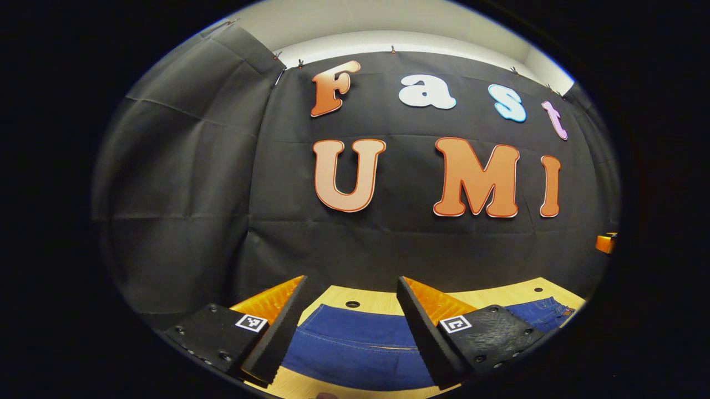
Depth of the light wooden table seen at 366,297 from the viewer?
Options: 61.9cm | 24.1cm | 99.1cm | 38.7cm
61.9cm
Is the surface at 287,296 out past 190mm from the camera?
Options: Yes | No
No
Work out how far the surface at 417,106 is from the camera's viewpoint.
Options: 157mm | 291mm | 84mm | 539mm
539mm
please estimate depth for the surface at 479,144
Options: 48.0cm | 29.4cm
48.0cm
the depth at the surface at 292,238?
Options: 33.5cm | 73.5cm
73.5cm
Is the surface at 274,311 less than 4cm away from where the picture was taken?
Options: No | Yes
No
